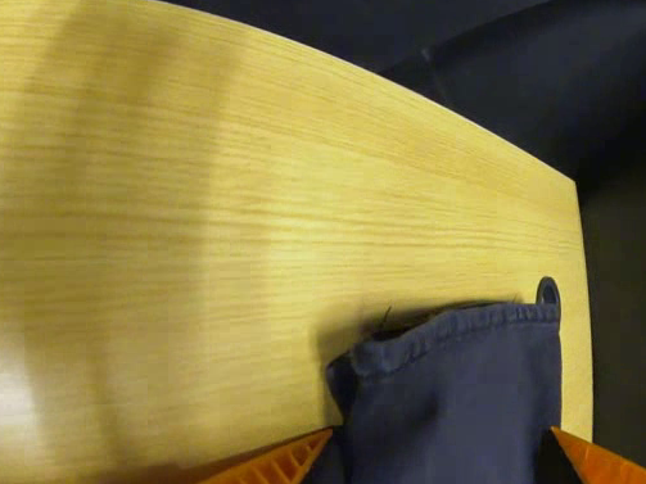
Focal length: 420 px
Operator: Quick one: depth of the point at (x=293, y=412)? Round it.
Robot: 13 cm.
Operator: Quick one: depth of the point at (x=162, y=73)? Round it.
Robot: 12 cm.
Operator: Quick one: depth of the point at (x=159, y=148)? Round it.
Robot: 12 cm.
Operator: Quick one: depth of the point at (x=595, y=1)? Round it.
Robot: 30 cm.
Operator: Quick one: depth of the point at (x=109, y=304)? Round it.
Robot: 10 cm.
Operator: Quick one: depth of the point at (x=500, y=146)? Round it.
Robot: 28 cm.
